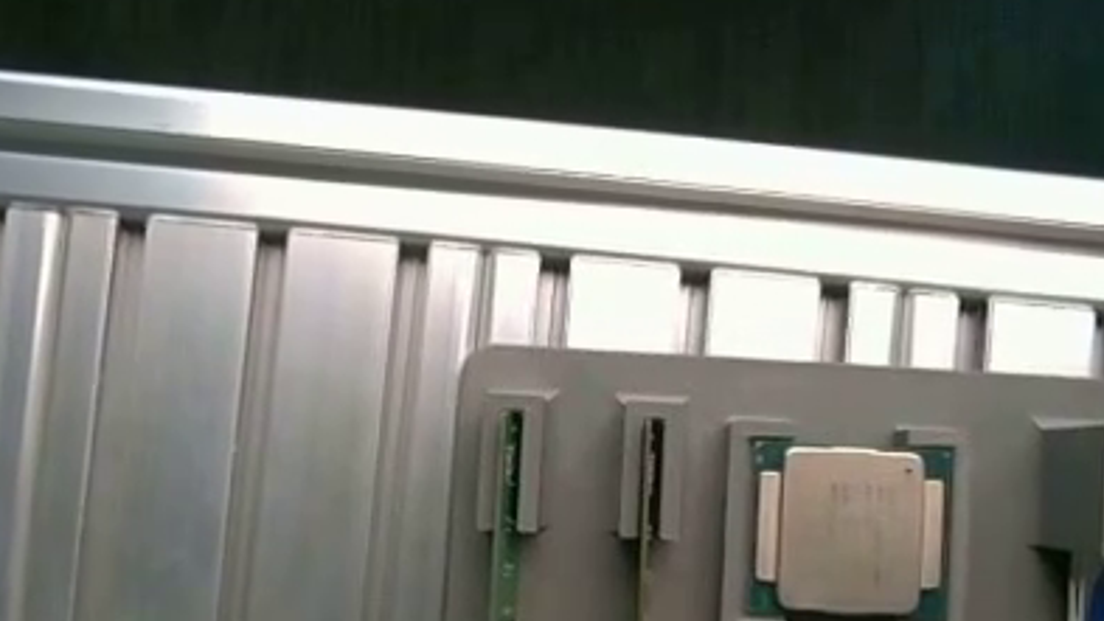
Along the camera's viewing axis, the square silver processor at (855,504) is 28.9 centimeters out.
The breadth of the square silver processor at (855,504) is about 3.8 centimeters.
